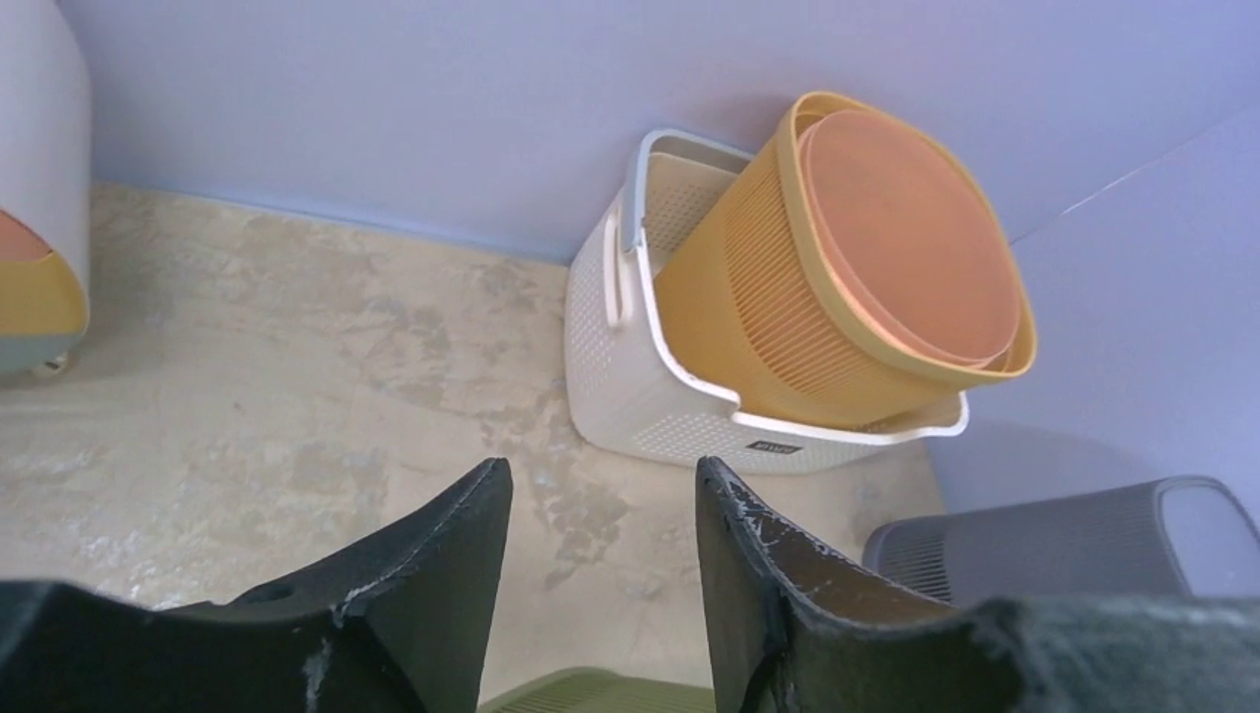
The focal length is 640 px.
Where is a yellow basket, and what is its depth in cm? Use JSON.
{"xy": [767, 334], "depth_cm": 48.8}
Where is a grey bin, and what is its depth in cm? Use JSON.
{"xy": [1152, 538], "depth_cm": 51.8}
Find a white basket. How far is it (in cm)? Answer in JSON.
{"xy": [654, 415], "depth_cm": 54.3}
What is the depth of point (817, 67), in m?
0.540
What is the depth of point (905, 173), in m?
0.586
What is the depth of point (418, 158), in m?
0.563
